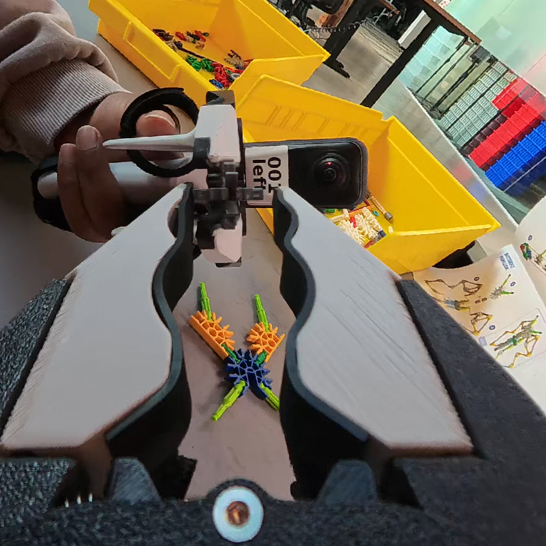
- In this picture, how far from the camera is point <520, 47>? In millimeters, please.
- 4665 mm.
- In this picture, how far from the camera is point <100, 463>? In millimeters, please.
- 64 mm.
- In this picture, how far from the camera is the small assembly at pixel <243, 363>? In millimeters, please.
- 307 mm.
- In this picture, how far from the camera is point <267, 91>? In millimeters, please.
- 436 mm.
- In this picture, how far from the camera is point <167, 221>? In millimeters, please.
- 112 mm.
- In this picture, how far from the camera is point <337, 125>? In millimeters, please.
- 552 mm.
